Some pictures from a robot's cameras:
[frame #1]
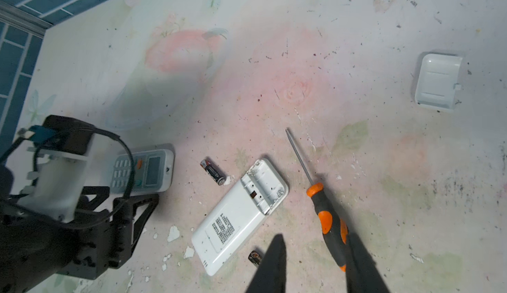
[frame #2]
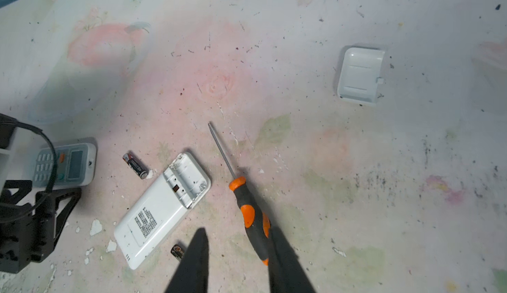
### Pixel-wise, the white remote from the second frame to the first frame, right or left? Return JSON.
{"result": "right"}

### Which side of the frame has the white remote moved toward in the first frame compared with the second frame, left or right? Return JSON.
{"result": "right"}

